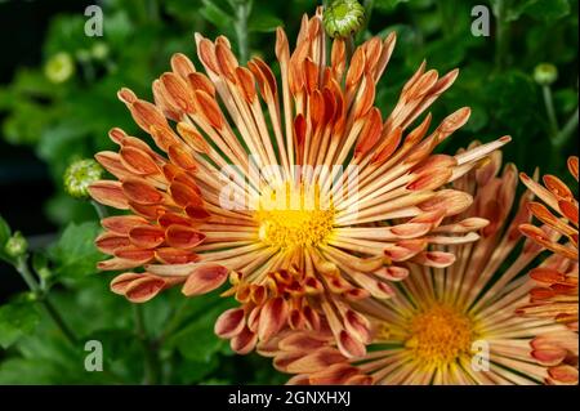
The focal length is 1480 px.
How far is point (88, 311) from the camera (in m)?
0.371
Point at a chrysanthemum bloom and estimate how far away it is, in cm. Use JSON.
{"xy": [285, 187], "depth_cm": 28.0}
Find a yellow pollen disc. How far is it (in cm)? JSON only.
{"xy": [294, 218], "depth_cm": 27.7}
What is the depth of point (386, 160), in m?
0.259
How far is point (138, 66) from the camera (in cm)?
38.8
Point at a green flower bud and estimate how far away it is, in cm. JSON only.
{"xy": [81, 177], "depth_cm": 27.7}
